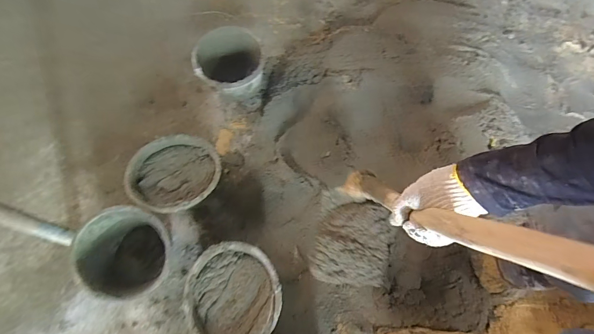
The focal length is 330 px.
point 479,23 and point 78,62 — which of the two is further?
point 479,23

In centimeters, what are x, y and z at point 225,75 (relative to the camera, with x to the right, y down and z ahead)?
(-25.9, -33.3, 120.6)

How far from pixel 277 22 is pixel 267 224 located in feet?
2.808

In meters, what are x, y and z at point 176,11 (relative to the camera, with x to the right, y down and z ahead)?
(-0.510, -0.658, 1.403)

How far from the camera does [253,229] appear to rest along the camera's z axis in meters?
1.025

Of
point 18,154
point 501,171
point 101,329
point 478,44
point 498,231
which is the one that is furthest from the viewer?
point 478,44

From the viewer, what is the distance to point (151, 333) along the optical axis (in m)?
0.930

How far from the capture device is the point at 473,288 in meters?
0.933

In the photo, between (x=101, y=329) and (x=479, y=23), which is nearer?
(x=101, y=329)

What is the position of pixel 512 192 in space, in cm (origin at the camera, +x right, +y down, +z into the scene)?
(24.8, 2.9, 38.3)

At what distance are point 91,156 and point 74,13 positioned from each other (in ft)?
2.245

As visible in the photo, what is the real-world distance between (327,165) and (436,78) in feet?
1.577

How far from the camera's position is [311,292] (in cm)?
97.3

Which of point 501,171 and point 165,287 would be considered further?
point 165,287

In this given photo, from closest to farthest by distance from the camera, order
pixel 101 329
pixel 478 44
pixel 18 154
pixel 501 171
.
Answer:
1. pixel 501 171
2. pixel 101 329
3. pixel 18 154
4. pixel 478 44

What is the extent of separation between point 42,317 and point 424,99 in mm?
1347

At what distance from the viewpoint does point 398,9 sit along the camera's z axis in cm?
136.8

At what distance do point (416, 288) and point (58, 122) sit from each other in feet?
4.313

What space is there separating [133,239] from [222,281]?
1.242ft

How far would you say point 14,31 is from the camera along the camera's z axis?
4.411ft

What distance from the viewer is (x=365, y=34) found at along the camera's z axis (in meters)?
1.254

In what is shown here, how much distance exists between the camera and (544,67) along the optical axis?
130.8 centimetres

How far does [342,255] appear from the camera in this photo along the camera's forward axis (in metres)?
0.761
